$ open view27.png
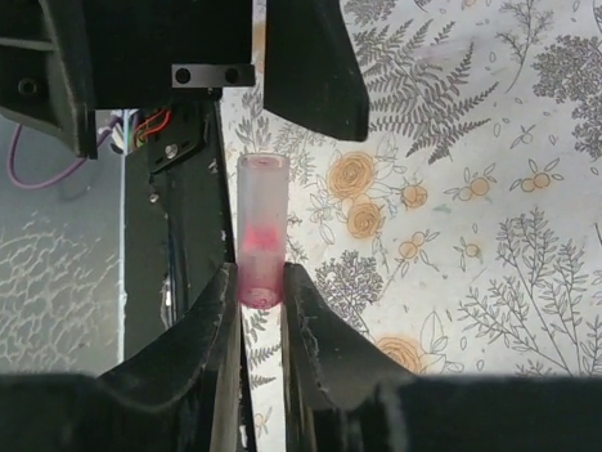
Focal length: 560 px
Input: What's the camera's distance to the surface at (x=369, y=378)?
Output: 8 centimeters
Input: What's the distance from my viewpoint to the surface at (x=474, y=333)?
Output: 33 centimeters
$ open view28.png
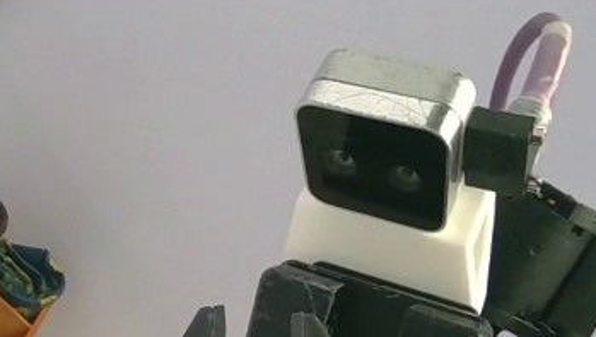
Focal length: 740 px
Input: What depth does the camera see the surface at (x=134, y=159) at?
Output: 75 centimeters
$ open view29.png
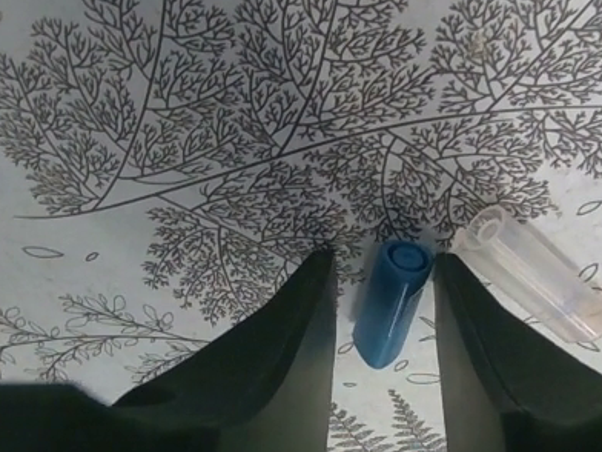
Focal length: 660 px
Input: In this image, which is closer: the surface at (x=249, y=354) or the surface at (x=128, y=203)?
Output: the surface at (x=249, y=354)
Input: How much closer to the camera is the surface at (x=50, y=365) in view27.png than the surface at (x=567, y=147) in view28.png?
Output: 12 centimeters
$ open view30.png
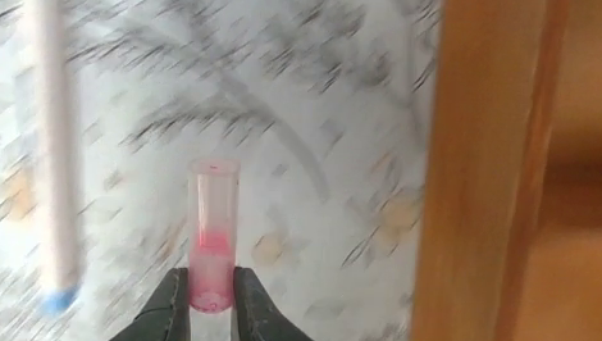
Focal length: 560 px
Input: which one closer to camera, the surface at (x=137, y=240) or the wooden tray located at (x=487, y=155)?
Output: the wooden tray located at (x=487, y=155)
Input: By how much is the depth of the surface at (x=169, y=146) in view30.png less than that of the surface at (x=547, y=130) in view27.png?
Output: 19 centimeters
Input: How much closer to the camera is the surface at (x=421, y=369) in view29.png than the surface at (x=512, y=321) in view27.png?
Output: 15 centimeters
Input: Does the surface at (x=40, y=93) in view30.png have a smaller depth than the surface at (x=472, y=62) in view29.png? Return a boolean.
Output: false
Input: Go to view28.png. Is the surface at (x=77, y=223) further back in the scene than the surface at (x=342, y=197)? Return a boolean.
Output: true
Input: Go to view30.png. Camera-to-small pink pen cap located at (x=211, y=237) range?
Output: 13 centimeters
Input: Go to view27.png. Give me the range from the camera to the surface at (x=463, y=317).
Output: 34 centimeters
